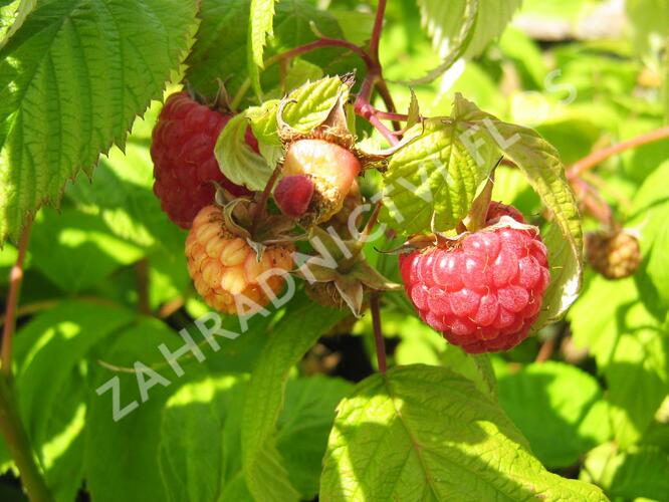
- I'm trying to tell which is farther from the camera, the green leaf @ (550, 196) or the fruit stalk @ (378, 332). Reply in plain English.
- I think the fruit stalk.
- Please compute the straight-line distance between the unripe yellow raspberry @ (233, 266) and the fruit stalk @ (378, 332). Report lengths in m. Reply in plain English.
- I'd say 0.031 m.
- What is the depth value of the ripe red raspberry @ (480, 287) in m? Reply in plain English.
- Close to 0.175 m.
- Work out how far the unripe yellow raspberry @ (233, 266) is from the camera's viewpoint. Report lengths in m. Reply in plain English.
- The camera is 0.180 m from the unripe yellow raspberry @ (233, 266).
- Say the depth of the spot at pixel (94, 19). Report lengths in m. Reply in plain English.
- Approximately 0.193 m.
